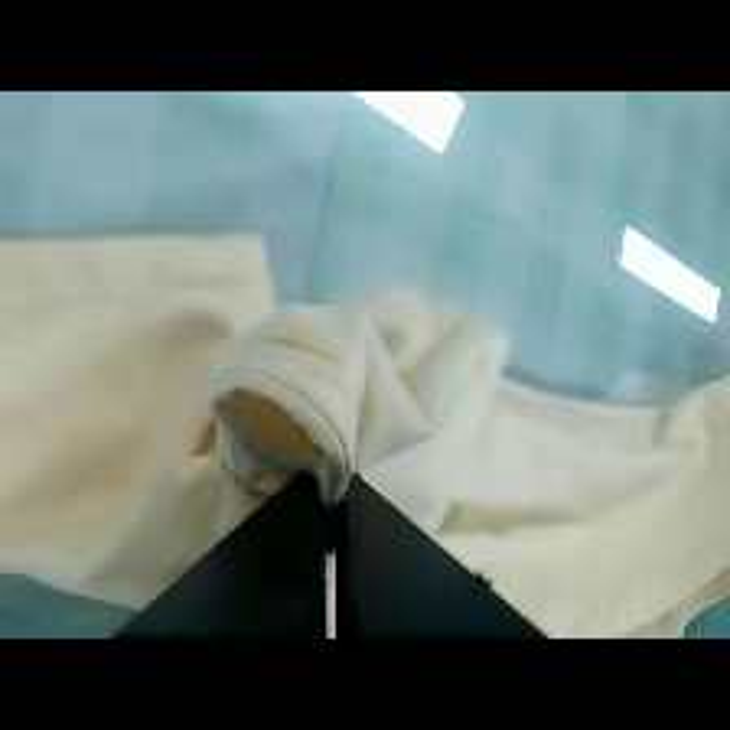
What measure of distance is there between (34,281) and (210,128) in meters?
0.09

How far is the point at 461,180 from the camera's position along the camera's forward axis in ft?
1.31

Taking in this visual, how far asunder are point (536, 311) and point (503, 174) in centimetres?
7.8

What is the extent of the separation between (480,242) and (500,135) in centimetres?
6.5

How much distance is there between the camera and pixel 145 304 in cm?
27.0

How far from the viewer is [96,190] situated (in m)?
0.26

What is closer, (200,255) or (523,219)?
(200,255)

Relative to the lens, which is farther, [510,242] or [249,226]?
[510,242]

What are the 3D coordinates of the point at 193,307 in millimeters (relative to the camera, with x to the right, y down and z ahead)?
(-52, -25, 277)

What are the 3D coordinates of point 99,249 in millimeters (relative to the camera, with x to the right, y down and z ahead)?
(-81, -43, 263)

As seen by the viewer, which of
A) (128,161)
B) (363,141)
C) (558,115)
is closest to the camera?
(128,161)

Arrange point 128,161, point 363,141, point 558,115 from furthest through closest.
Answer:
point 558,115
point 363,141
point 128,161

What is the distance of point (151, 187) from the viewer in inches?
10.85

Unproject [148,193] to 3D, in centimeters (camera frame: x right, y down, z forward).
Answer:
(-6.7, -6.5, 27.5)

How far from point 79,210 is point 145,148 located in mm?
34

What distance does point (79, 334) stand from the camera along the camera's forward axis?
255 millimetres

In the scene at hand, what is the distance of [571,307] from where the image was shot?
1.527ft

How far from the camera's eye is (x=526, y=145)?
44.2cm

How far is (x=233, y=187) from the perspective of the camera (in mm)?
299

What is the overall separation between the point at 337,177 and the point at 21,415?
169mm

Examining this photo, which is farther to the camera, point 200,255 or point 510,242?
point 510,242

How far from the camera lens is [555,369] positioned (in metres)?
0.45

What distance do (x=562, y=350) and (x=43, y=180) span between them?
308 mm
